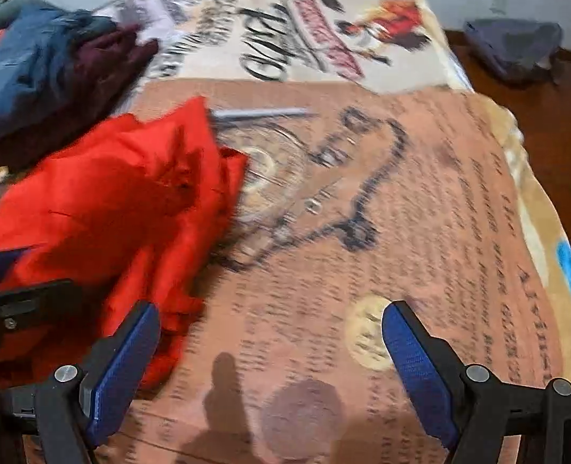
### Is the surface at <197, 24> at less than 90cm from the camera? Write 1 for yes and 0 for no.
1

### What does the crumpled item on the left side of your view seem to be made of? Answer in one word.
Fabric

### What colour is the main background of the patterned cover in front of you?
Brownish tan

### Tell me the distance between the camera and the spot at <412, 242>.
approx. 19.2cm

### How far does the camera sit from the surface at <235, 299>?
approx. 18.4cm

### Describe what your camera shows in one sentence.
A crumpled bright red cloth item lies on a patterned cover, with darker folded fabric behind it and your gripper's fingers at the bottom of the view.

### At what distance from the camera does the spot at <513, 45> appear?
approx. 89.7cm

